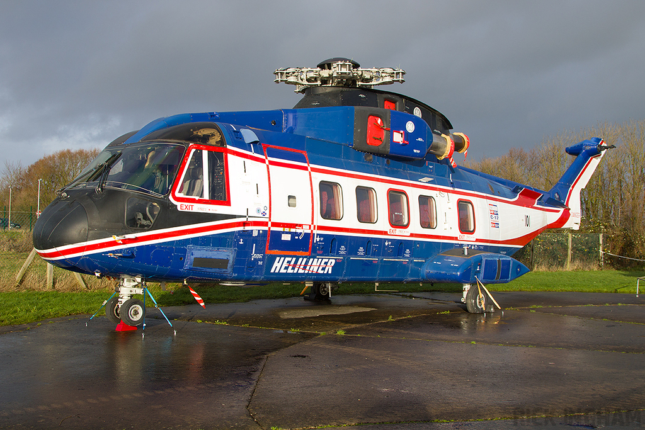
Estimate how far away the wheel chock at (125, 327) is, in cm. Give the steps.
Edges: (115, 328), (137, 328)
True span ≈ 38.0 cm
Apparent span = 137 − 115 = 22 px
Focal length ≈ 510 px
Depth = focal length × true span / apparent span = 510 × 38.0 / 22 = 880.9 cm
